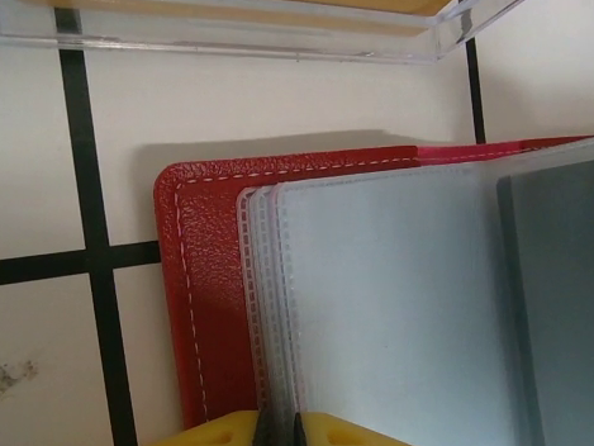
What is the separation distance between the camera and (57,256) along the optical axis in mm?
80

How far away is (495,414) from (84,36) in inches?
4.58

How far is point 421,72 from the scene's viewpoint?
0.12 m

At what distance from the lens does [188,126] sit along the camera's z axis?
9.3 centimetres

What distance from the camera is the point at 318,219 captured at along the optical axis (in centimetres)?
9.5

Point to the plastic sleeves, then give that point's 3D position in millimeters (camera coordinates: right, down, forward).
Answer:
(390, 327), at (19, 21, 102)

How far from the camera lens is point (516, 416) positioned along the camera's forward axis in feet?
0.39

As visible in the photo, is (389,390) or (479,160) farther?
(479,160)

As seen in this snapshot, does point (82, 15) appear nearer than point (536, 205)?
Yes

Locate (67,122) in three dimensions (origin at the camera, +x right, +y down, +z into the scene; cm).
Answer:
(-3.8, -1.7, 8.2)

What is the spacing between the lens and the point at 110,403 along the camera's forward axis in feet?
0.27

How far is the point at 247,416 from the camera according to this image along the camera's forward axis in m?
0.08

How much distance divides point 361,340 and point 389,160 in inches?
1.59

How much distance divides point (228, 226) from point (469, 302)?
5.9 cm

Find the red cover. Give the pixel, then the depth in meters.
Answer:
(203,302), 0.086 meters

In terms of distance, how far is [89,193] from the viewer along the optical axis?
3.28 inches

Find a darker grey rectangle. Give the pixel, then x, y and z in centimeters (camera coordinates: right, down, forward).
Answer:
(593, 365), at (5.9, 2.9, 10.1)

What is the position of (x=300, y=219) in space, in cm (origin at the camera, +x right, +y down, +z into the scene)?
(0.1, 0.0, 9.3)

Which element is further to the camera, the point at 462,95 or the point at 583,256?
the point at 462,95

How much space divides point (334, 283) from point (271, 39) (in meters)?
0.05
